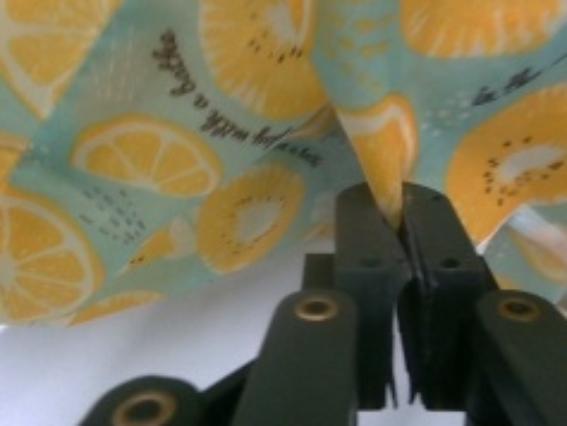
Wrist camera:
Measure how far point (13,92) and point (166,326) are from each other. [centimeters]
15.1 centimeters
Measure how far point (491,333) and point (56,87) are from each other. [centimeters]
9.8 centimeters
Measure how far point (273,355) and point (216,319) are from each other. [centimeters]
17.2 centimeters
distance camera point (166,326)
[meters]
0.231 meters
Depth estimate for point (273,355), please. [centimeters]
6.5 centimeters
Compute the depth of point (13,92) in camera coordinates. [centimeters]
9.8 centimeters
